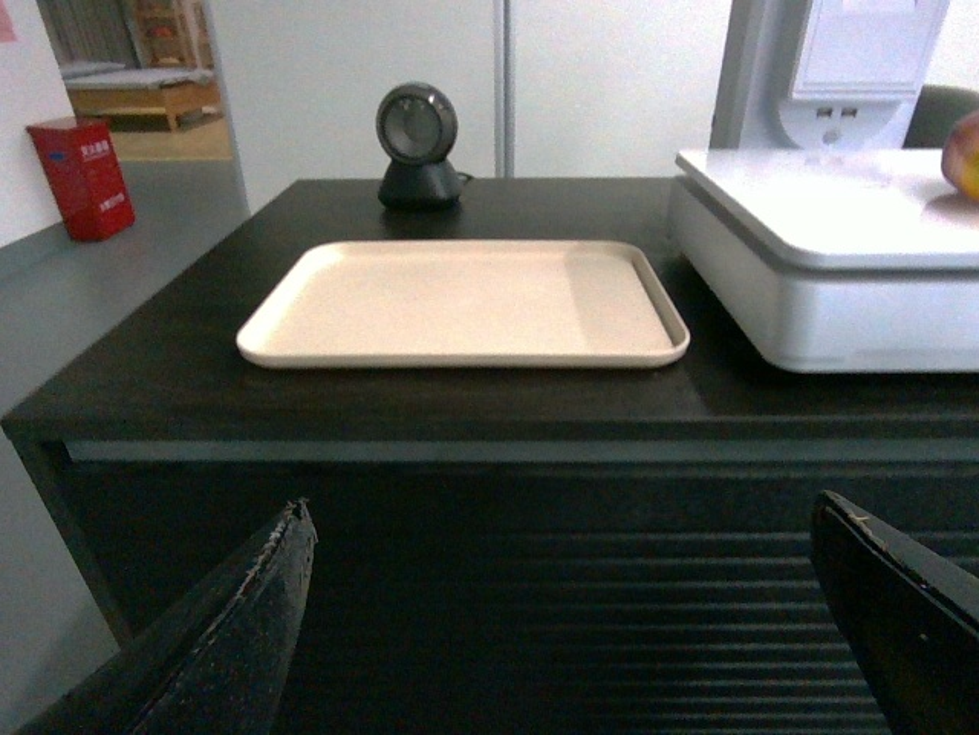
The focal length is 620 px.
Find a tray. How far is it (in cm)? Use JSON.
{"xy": [389, 302], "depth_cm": 48.9}
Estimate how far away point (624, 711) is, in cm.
46.7
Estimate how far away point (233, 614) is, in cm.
7.5
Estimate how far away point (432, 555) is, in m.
0.391
